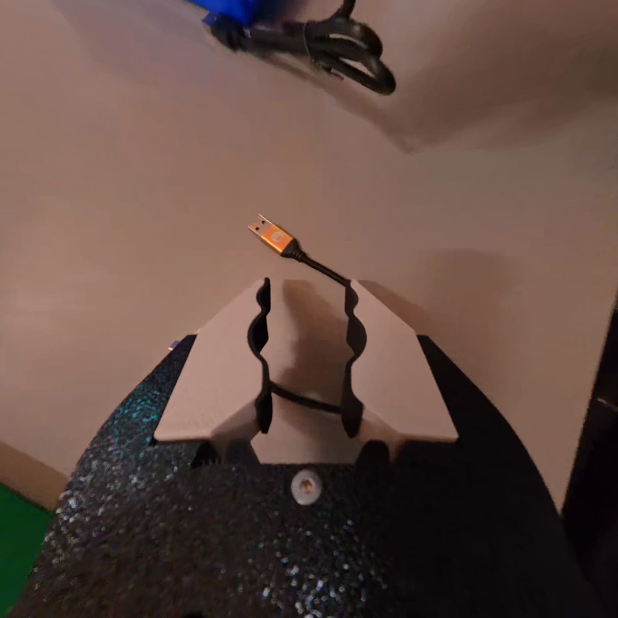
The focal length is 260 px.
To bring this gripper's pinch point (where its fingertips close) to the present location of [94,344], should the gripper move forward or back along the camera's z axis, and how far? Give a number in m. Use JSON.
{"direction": "forward", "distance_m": 0.036}

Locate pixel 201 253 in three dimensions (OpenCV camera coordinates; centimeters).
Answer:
(-7.5, -3.9, 18.0)

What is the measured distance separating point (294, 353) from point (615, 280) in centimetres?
18.9

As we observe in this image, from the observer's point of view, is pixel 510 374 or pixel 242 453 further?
pixel 510 374

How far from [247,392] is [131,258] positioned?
170 mm

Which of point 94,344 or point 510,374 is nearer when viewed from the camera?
point 510,374

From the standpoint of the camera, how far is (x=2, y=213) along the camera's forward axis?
0.202 metres

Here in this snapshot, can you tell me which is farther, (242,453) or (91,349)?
(91,349)

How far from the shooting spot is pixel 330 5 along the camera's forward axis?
6.77 inches

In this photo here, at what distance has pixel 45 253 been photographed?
19.6 cm

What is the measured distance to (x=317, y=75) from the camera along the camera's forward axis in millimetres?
172

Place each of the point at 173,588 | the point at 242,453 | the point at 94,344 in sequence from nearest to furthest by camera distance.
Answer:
the point at 173,588 < the point at 242,453 < the point at 94,344

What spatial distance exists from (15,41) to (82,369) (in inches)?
10.40

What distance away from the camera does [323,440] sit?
0.165 metres

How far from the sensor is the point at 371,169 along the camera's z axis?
166mm

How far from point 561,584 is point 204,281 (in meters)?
0.189

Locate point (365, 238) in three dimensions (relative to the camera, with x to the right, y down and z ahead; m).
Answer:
(0.036, -0.045, 0.166)

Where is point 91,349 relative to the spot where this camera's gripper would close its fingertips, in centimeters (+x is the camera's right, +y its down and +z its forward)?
(-15.9, 4.4, 3.6)

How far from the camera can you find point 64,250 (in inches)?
7.64

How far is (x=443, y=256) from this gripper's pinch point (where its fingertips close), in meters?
0.085

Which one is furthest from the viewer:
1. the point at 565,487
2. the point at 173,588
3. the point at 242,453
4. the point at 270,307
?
the point at 565,487

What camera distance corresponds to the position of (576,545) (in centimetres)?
17.9

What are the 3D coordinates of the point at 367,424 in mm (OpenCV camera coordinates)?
(15, 30, 68)

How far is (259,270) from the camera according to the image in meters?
0.174

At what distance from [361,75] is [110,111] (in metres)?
0.186

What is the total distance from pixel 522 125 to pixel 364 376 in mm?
187

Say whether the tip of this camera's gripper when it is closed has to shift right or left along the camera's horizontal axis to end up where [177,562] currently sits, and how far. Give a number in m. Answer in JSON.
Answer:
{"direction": "left", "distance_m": 0.021}
